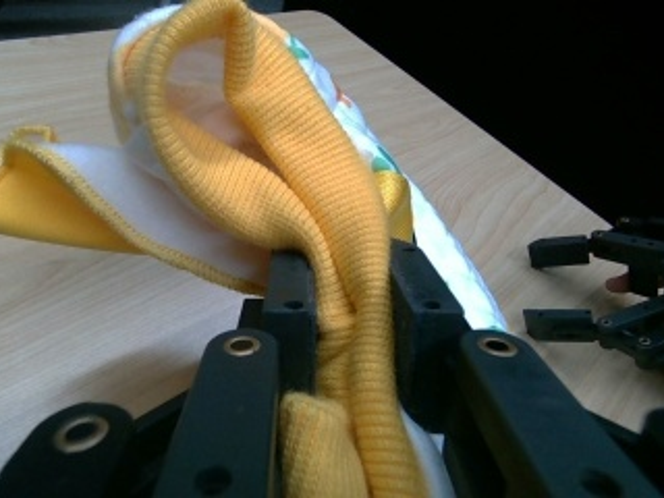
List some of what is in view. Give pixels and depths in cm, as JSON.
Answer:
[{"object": "cloth", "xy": [274, 177], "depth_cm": 9.7}]

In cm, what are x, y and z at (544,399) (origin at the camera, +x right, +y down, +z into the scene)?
(2.8, 2.0, 6.1)

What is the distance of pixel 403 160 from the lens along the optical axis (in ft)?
1.352

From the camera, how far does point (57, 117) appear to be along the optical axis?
31.2 cm

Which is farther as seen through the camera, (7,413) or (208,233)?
(7,413)

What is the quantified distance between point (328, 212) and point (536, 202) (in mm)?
390

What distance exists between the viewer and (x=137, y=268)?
25.5 centimetres

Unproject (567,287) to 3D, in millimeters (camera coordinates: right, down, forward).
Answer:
(184, 30, 366)

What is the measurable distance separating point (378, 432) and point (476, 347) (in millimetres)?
22

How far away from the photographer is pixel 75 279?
239mm

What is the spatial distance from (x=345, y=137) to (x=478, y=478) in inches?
2.73

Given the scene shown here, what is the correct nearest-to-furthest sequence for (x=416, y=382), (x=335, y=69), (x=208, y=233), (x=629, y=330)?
(x=416, y=382), (x=208, y=233), (x=629, y=330), (x=335, y=69)

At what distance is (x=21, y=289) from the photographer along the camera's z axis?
0.225m

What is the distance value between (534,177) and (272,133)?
16.78 inches

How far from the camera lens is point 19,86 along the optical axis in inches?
12.63

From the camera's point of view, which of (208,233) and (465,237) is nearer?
(208,233)

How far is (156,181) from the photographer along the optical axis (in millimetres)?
101

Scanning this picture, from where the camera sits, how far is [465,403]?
0.074 metres
